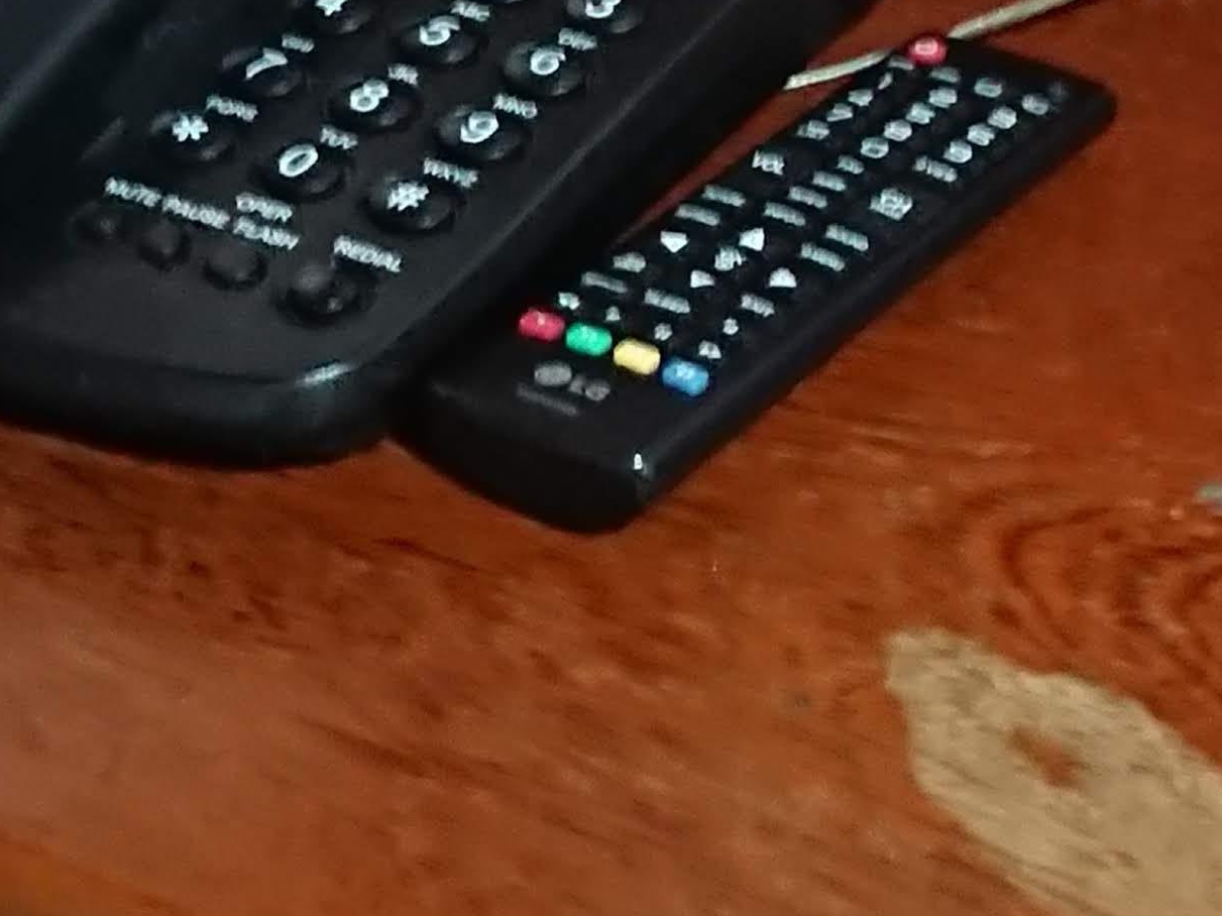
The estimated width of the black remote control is 35mm.
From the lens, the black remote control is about 775mm away.
